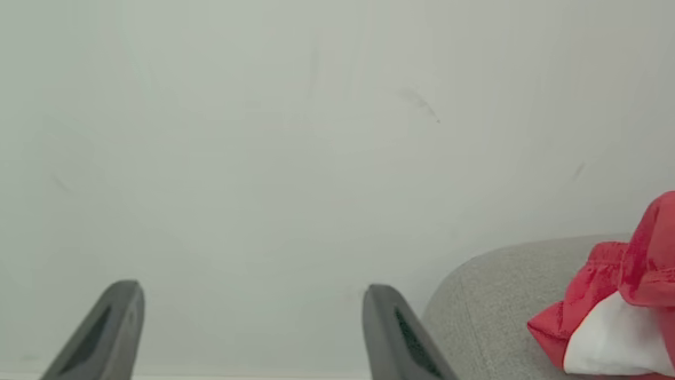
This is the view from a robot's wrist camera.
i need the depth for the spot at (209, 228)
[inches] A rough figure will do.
26
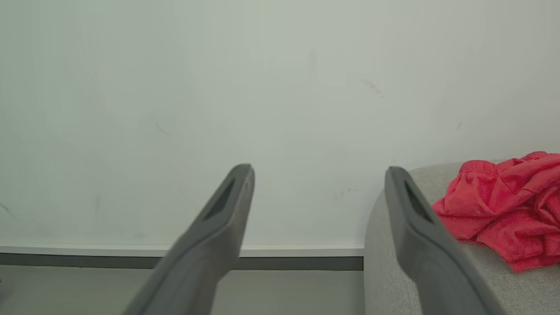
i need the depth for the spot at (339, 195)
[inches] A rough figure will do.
27
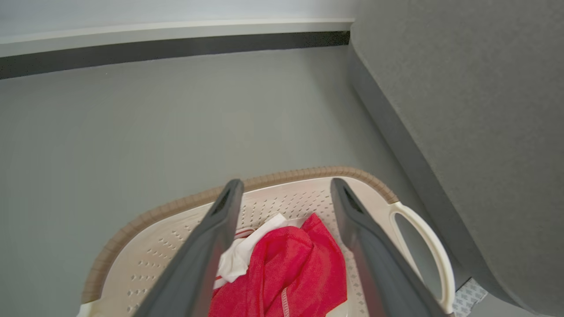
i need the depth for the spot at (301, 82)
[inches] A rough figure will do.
19
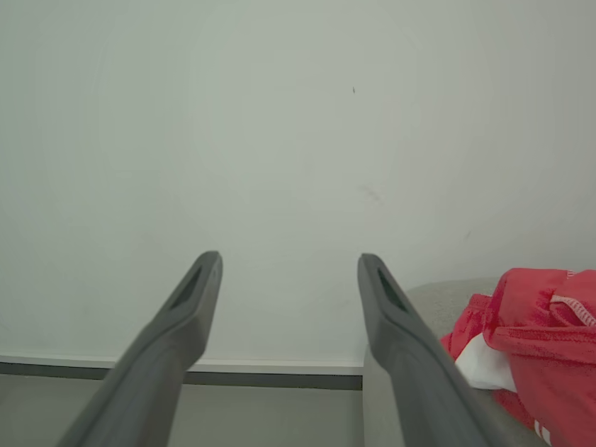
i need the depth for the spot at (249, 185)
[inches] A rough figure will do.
24
